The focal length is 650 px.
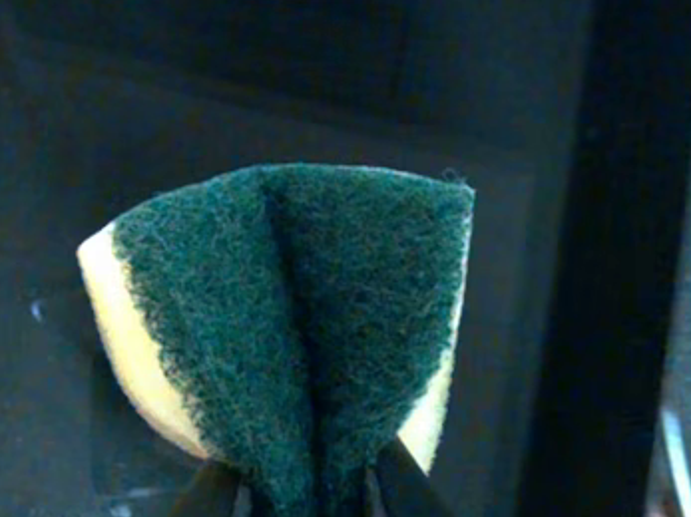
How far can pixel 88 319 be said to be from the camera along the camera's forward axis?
16.3 centimetres

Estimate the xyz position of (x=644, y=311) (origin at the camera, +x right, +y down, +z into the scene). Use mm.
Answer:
(73, 13, 163)

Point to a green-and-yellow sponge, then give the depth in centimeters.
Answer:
[303, 307], 8.9 centimeters

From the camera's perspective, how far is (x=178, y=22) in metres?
0.169

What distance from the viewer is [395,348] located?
86 mm

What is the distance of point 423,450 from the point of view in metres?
0.092

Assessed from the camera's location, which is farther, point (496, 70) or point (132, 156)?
point (496, 70)

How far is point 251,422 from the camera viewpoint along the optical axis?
79mm

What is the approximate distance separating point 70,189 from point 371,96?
0.085 metres

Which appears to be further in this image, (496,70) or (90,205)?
(496,70)

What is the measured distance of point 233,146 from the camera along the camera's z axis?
172 mm

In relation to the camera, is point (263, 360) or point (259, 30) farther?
point (259, 30)

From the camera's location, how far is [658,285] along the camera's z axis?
161mm

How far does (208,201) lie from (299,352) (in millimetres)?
25

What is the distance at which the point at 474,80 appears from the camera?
0.614ft

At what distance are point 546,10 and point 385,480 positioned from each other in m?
0.163

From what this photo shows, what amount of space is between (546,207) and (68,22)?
14.2 centimetres

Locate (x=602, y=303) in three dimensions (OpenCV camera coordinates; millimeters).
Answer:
(68, 12, 176)
